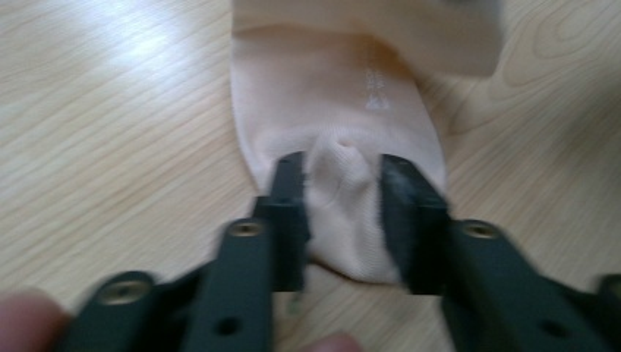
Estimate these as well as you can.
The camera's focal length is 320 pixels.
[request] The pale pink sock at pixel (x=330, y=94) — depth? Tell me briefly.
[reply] Approximately 12.2 centimetres.
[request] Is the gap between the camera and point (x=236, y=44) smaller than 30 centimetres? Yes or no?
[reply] Yes.
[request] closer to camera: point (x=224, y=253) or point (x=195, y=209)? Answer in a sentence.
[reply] That would be point (x=224, y=253).
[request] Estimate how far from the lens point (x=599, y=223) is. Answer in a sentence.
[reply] Point (x=599, y=223) sits about 11.4 centimetres away.
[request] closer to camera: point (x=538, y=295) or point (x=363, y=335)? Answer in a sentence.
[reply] That would be point (x=538, y=295).
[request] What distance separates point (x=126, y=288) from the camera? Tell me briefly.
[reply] 6.1 centimetres.
